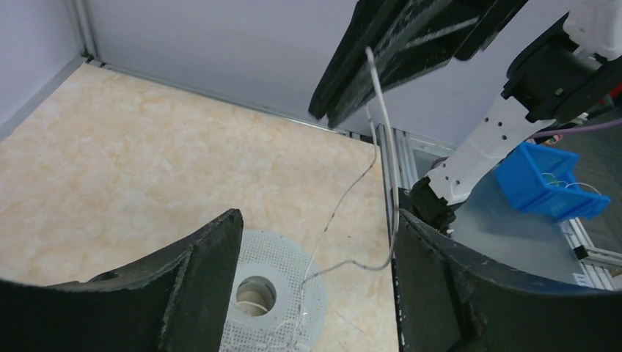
> farther from camera: the surface at (203, 314) or the perforated translucent spool at (264, 293)?
The perforated translucent spool at (264, 293).
> From where the camera stands, is the surface at (39, 16) or the surface at (578, 274) closer?
The surface at (39, 16).
> Could you work out the distance between the perforated translucent spool at (264, 293) and the surface at (203, 314)?
39.3 centimeters.
> If I'm looking through this camera, how far away is the surface at (109, 42)?
72.7 centimeters.
